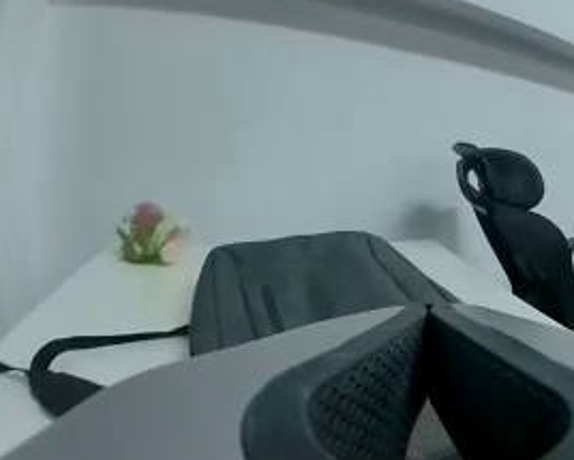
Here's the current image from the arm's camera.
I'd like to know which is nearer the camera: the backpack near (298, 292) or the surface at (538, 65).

The backpack near (298, 292).

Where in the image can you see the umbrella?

Umbrella not found.

